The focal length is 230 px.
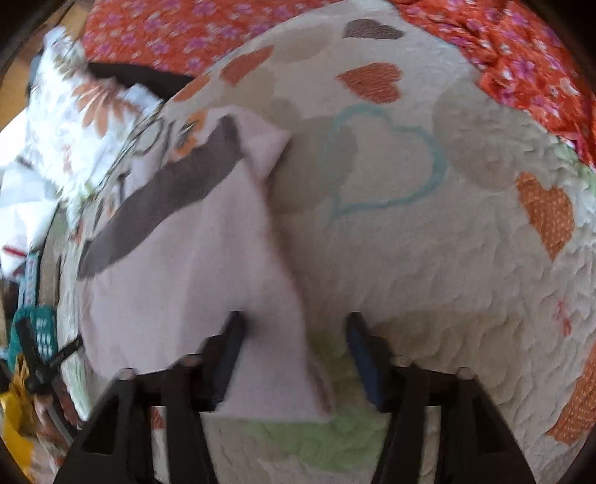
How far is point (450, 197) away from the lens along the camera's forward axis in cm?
10.4

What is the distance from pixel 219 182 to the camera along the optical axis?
150 mm

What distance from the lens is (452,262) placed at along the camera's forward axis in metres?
0.097

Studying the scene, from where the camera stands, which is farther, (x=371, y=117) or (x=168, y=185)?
(x=168, y=185)

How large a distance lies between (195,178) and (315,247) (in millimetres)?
112

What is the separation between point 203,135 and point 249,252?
0.132 m

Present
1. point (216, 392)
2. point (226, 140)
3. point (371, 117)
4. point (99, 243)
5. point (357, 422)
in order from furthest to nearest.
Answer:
1. point (99, 243)
2. point (226, 140)
3. point (371, 117)
4. point (357, 422)
5. point (216, 392)

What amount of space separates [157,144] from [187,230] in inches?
6.19

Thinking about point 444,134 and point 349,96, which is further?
point 349,96

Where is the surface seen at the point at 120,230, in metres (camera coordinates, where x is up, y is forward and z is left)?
(0.028, 0.203, 0.196)

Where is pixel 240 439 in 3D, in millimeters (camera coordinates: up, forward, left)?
(-134, 123, 39)

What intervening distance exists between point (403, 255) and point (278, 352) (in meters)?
0.084

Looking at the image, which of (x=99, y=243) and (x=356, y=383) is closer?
(x=356, y=383)

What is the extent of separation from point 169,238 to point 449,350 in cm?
20.0

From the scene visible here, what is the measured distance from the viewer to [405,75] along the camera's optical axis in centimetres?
12.6

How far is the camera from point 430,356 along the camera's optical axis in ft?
0.306

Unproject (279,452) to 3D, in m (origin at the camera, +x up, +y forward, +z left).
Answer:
(-0.135, 0.114, 0.010)

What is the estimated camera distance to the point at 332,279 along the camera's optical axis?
126mm

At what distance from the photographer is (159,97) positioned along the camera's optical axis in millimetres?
306

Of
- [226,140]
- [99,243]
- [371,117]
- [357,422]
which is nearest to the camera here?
[357,422]

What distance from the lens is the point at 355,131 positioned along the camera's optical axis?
134mm

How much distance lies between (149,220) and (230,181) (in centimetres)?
10.1

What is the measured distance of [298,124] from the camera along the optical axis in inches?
6.01
